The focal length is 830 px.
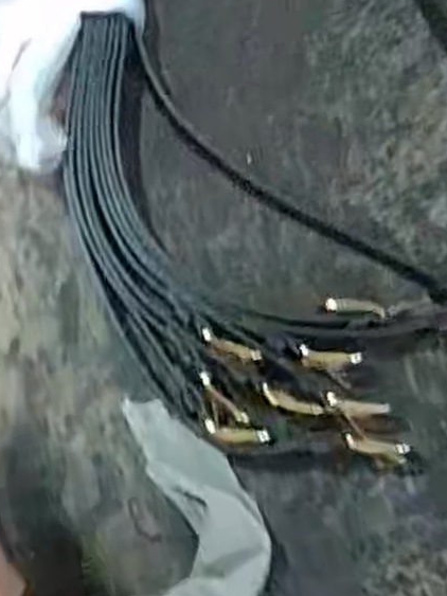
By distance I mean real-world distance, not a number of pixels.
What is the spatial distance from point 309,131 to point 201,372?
20.6 centimetres

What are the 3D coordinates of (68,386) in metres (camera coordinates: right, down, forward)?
(-0.106, 0.059, 0.574)

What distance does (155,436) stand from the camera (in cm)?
56.2

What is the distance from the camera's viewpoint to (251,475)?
0.572 metres

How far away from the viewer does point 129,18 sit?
0.602m

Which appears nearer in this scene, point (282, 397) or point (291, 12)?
point (282, 397)

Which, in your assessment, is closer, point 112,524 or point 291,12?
point 112,524

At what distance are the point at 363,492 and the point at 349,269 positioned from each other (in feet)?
0.489

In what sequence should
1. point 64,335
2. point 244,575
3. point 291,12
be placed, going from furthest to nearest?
point 291,12
point 64,335
point 244,575

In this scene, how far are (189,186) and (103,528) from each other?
0.240 metres

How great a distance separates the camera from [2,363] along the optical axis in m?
0.579

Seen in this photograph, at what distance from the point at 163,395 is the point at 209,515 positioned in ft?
0.263

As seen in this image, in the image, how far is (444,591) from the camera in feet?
1.836

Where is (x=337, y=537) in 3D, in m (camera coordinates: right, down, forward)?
(0.071, 0.150, 0.565)

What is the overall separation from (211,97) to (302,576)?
1.102 feet

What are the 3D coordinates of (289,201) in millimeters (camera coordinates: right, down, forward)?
(49, -72, 616)

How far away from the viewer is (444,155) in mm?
636

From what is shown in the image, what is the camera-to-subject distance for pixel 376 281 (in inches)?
23.68

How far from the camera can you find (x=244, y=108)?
627mm

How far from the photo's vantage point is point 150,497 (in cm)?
56.6

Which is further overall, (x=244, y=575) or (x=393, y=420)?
(x=393, y=420)

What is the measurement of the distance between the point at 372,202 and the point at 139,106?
0.188m

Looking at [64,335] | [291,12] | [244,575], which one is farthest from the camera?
[291,12]
